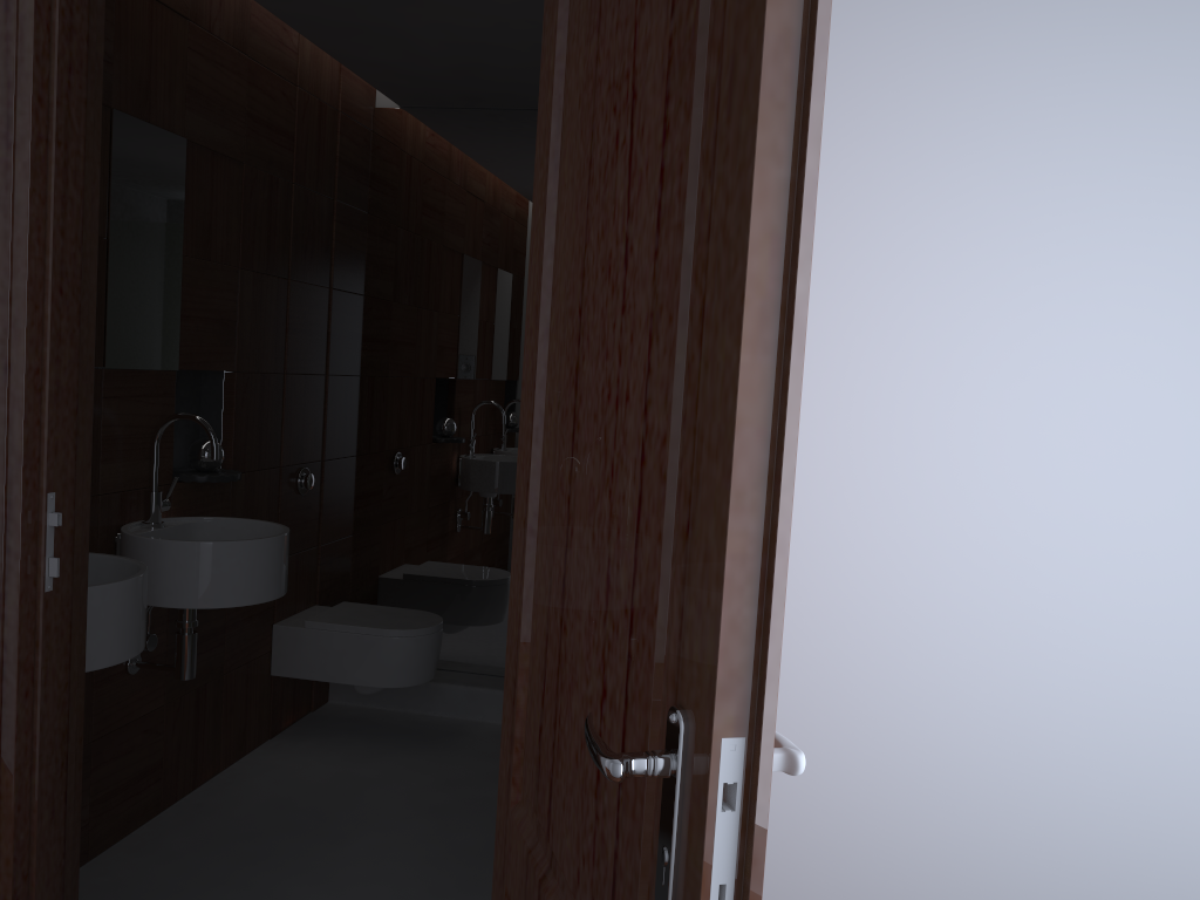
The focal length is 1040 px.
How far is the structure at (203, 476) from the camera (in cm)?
306.6
